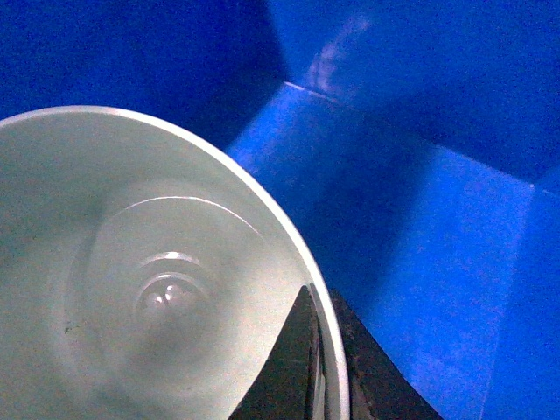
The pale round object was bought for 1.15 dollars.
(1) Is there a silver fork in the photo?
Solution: No, there is no silver fork in view.
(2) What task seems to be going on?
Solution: The gripper seems to be picking up or putting down a pale, round, bowl-like object over a blue surface.
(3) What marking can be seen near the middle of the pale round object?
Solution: There are faint rings around its middle.
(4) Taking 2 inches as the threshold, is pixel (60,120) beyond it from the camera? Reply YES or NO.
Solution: YES
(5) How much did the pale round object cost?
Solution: It cost 1.15 dollars.
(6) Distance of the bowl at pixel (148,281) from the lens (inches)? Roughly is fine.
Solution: about 5 inches
